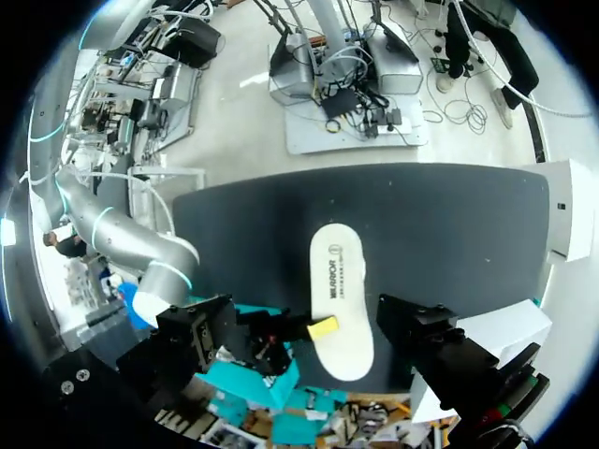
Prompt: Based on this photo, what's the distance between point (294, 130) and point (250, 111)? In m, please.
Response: About 0.447 meters

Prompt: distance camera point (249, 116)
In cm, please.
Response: About 121.3 centimeters

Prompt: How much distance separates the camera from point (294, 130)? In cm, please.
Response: About 106.5 centimeters

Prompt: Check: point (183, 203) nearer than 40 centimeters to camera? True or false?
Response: False

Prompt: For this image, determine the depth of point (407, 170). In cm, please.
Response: About 34.5 centimeters

